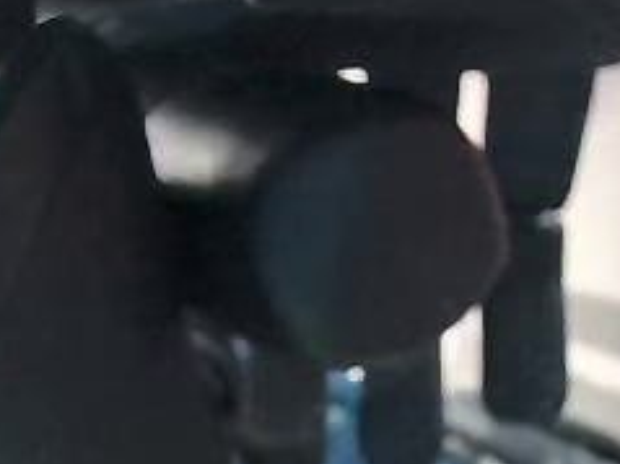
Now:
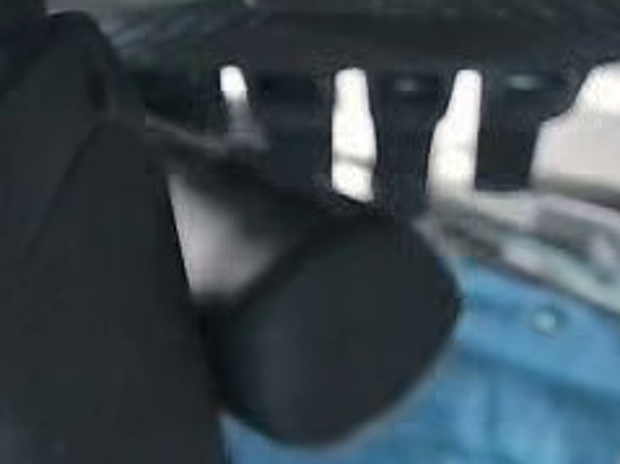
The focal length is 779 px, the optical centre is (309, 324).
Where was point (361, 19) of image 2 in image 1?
on the gripper
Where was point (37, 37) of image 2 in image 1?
on the gripper
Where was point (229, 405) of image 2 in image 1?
on the gripper
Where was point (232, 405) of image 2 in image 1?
on the gripper
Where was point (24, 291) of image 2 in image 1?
on the gripper
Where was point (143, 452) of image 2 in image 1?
on the gripper
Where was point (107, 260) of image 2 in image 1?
on the gripper
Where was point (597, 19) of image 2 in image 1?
on the gripper
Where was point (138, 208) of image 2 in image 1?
on the gripper
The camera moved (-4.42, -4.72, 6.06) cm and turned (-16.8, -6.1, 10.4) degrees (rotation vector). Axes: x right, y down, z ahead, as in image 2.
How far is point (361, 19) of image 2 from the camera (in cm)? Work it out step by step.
Same point in image 1: it moves with the camera, so can't triangulate
Estimated depth ≈ 7.4 cm
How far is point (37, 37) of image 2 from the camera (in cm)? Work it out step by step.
Same point in image 1: it moves with the camera, so can't triangulate
Estimated depth ≈ 6.3 cm
